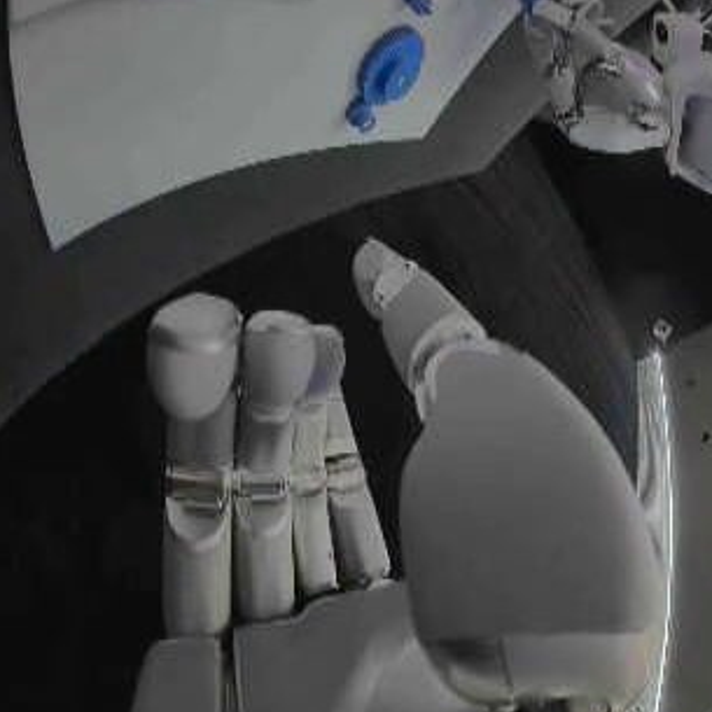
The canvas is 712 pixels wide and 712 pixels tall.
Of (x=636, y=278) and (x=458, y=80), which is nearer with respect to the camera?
(x=458, y=80)

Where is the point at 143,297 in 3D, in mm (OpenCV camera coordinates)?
(-185, -45, 242)

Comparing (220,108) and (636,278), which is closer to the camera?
(220,108)

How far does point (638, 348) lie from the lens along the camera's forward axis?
1.875m

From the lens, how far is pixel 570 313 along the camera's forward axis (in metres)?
1.416

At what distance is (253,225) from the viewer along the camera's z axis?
0.969 ft

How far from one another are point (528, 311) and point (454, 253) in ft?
1.375

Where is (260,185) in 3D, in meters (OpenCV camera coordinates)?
(-0.084, -0.119, 0.256)

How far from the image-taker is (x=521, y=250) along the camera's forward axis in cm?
133.3

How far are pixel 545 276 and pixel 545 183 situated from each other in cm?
95.0

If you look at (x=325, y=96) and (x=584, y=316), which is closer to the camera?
(x=325, y=96)

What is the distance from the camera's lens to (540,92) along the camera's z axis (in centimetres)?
46.4

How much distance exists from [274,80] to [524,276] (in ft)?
4.467

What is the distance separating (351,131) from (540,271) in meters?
1.436

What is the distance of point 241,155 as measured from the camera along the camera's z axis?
0.206 m

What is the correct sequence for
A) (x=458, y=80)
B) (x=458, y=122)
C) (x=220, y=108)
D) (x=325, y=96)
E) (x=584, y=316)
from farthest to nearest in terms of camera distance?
(x=584, y=316) → (x=458, y=122) → (x=458, y=80) → (x=325, y=96) → (x=220, y=108)

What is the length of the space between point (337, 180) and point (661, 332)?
9.003ft

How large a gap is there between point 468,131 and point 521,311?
86.8 cm

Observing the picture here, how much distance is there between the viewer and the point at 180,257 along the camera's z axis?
24.7 cm

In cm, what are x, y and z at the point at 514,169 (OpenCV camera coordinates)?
(93.2, -93.9, 165.2)

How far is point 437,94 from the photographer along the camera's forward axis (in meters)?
0.300

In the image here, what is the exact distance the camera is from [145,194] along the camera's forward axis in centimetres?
16.6

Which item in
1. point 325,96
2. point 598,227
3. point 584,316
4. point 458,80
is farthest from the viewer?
point 598,227
